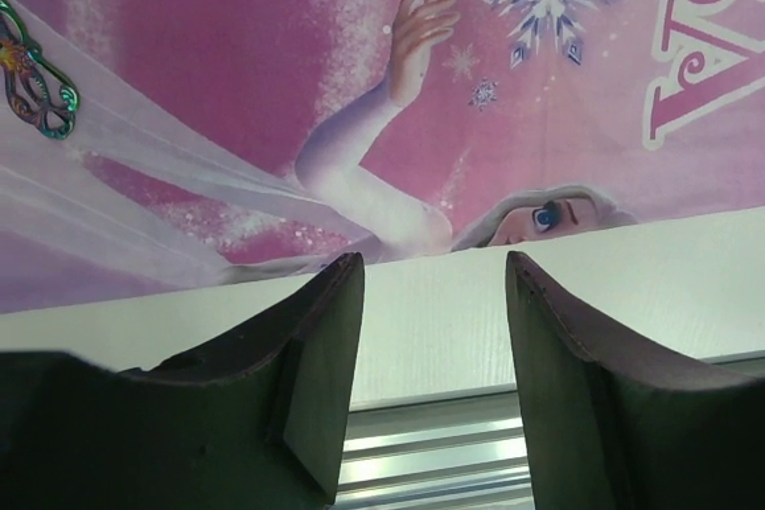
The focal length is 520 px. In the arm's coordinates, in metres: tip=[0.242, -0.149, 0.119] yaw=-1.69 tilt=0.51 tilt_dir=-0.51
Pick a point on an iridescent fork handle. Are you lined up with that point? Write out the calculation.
Iridescent fork handle: at (33, 87)
Where the gripper would land: (391, 158)
Offset right in the image ≈ -0.141 m
Offset up in the image ≈ 0.040 m
Image right, in the arm's axes = (cos(yaw), sin(yaw)) = (cos(-1.69), sin(-1.69)) = (-0.119, -0.993)
Image up, in the arm's axes = (-sin(yaw), cos(yaw)) = (0.993, -0.119)
Move = offset right × image right + offset up × image up = -0.141 × (-0.119, -0.993) + 0.040 × (0.993, -0.119) = (0.056, 0.135) m
Target = tip + move = (0.242, -0.149) + (0.056, 0.135) = (0.298, -0.014) m
Length of the move = √(0.056² + 0.135²) = 0.146 m
Lined up (within 0.02 m)? 0.146 ≥ 0.02, so no
